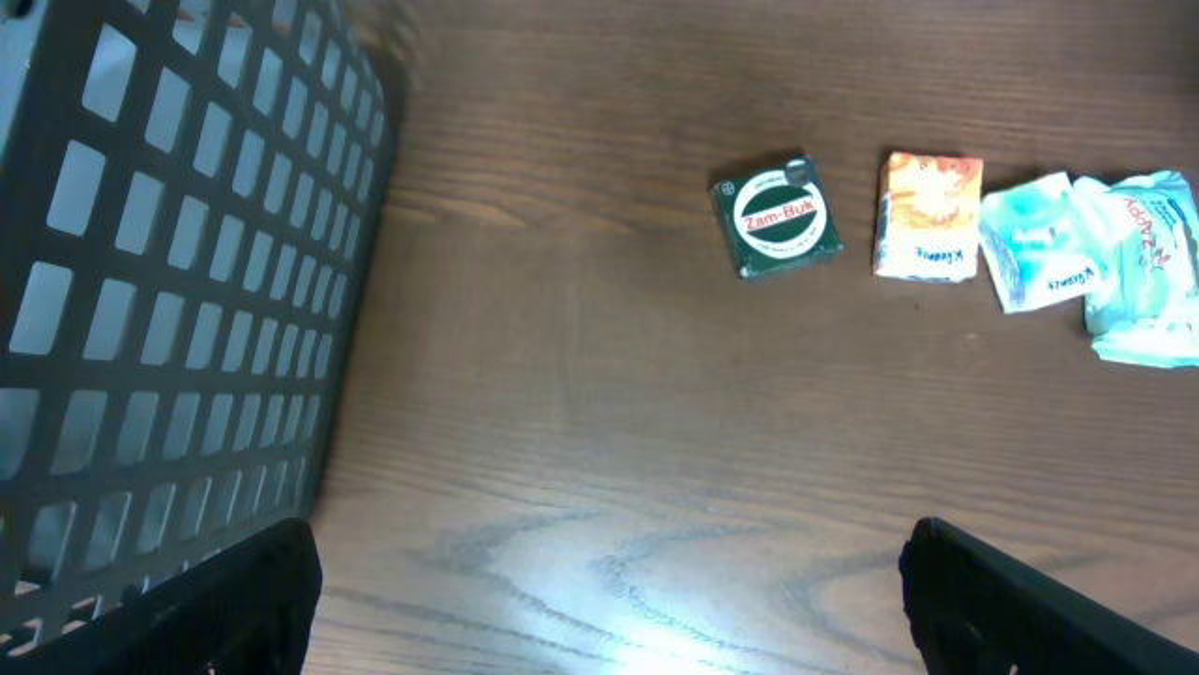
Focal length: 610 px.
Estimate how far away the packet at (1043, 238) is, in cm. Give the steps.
Actual size ≈ 7.1 cm
Edge pixels: (1025, 184), (1063, 298)
Size in the image = √((1063 − 1025)² + (298 − 184)²) = 120 px
Distance from the camera = focal length × actual size ÷ size in the image = 610 × 7.1 ÷ 120 = 36.1 cm
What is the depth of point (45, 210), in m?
0.159
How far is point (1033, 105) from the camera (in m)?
0.395
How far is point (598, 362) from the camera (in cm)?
39.3
